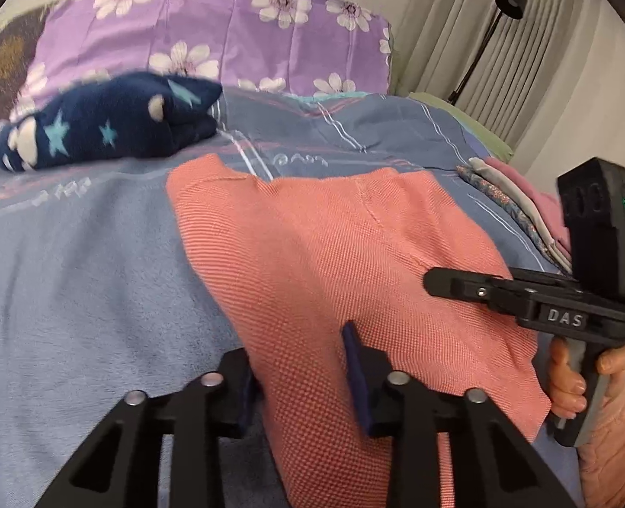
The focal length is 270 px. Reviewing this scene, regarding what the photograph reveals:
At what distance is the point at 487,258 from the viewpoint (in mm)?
148

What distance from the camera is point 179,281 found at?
0.14 m

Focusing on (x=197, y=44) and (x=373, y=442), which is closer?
(x=373, y=442)

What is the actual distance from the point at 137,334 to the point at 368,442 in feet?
0.38

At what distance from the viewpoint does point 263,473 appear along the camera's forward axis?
0.08 meters

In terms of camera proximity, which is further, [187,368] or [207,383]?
[187,368]

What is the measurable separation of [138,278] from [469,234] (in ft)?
0.69

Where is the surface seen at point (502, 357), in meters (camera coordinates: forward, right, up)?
(0.125, 0.118, -0.062)

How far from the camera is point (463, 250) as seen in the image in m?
0.15

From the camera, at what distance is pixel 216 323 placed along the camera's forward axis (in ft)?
0.41

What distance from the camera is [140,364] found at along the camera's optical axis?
9.9cm

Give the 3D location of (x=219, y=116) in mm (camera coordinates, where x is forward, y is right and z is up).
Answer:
(425, -170, 255)

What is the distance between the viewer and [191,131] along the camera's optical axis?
11.15 inches

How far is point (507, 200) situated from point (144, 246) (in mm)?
511

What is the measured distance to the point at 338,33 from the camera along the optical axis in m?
0.81

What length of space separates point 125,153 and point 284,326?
24.3 cm

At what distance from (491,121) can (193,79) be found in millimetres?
1131

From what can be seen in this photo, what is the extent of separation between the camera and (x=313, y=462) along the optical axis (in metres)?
0.07

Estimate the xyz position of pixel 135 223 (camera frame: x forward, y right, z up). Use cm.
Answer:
(15.3, -12.1, 2.2)

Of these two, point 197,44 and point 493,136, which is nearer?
point 197,44

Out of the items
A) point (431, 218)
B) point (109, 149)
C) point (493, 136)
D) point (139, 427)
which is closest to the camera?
point (139, 427)

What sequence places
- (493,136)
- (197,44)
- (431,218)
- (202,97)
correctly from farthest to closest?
(493,136)
(197,44)
(202,97)
(431,218)

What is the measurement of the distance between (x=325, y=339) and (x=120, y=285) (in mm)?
116
